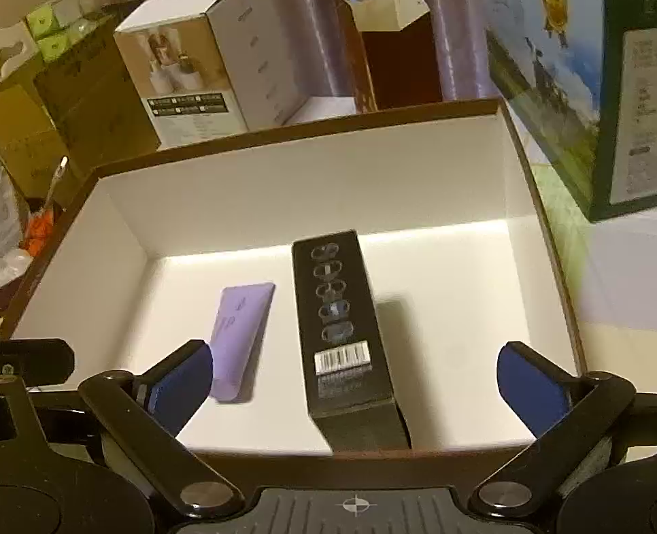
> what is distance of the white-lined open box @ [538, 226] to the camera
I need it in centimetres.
The depth is 25.6cm.
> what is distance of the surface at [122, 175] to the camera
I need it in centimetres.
The depth is 41.1cm.
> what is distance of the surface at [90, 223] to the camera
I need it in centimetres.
The depth is 40.0cm.
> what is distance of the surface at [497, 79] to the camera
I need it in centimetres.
The depth is 53.6cm.
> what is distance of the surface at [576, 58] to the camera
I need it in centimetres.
The depth is 31.2cm.
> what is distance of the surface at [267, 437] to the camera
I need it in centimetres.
The depth is 32.9cm.
